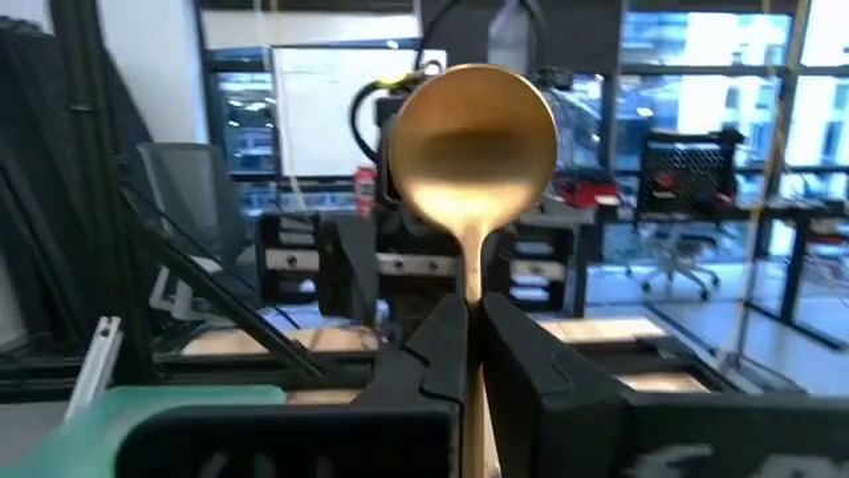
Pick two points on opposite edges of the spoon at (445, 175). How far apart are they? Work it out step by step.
Physical size ≈ 3.6 cm
Opposite edges: (389, 145), (519, 214)
Size in the image = √((519 - 389)² + (214 - 145)²) = 147 px
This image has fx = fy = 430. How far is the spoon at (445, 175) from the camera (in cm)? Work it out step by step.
Depth = focal length · physical size / size in the image = 430 · 3.6 / 147 = 10.5 cm
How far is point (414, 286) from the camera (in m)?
0.248
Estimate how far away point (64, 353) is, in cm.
220.0
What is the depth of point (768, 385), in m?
2.089
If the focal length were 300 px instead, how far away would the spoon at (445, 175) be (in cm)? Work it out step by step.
Depth = focal length · physical size / size in the image = 300 · 3.6 / 147 = 7.3 cm
